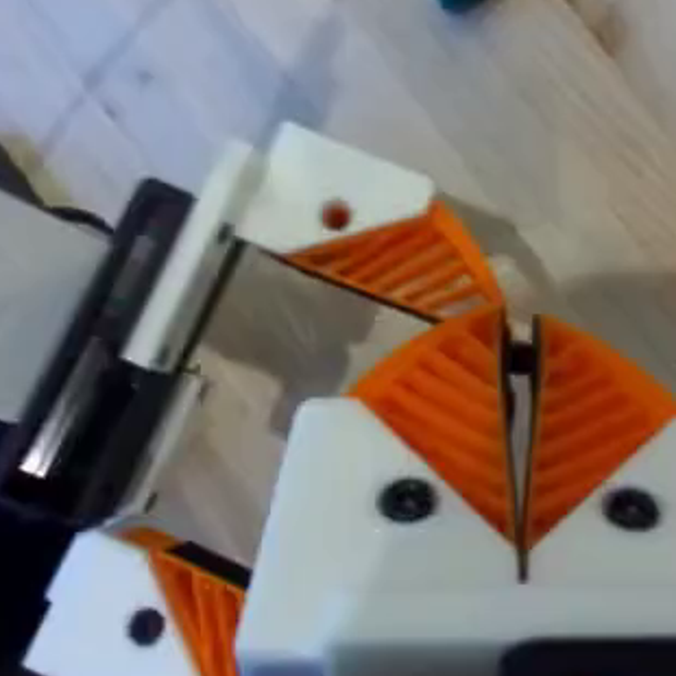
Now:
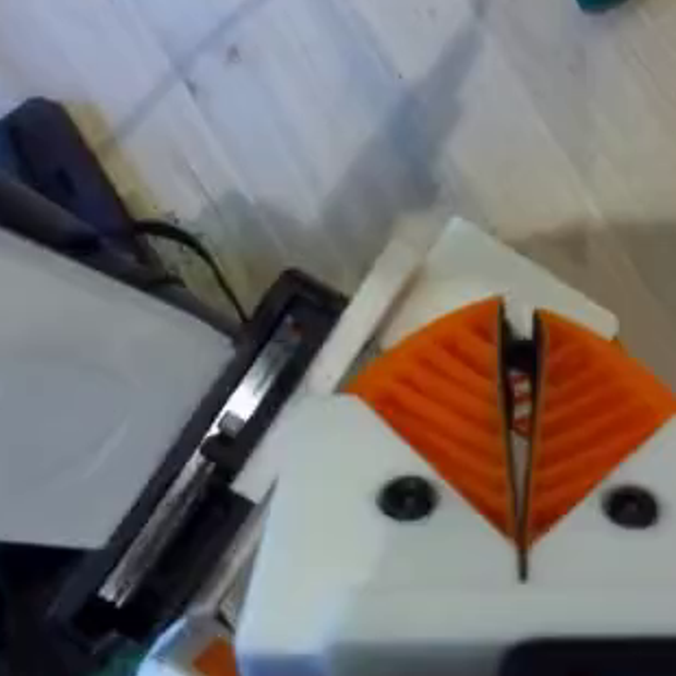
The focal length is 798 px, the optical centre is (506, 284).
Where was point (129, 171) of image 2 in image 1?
[56, 187]
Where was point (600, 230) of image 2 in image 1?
[483, 202]
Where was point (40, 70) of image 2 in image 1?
out of view
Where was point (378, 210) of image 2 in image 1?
hidden
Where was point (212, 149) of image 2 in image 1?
[128, 163]
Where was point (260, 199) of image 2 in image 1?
hidden
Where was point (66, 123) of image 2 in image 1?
out of view
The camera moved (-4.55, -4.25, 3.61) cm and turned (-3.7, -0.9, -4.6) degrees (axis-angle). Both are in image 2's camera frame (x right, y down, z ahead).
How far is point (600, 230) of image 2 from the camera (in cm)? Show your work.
In image 1: (483, 202)
Lens distortion: small
Without the rotation = (483, 202) rotated by (3.7, 0.9, 4.6) degrees = (504, 148)
Shift in x = 504 − 600 = -96 px
Pixels from centre = 504 − 506 = -2 px
Depth = (focal length × move right − pixels from centre × move ahead) / shift = (798 × (-4.55) − (-2) × 3.61) / (-96) = (-3630.9 − (-7.22)) / (-96) = -3623.68 / (-96) = 37.7 cm
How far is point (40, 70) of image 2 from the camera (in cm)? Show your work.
In image 1: out of view, so can't triangulate
Depth by eye ≈ 40.3 cm
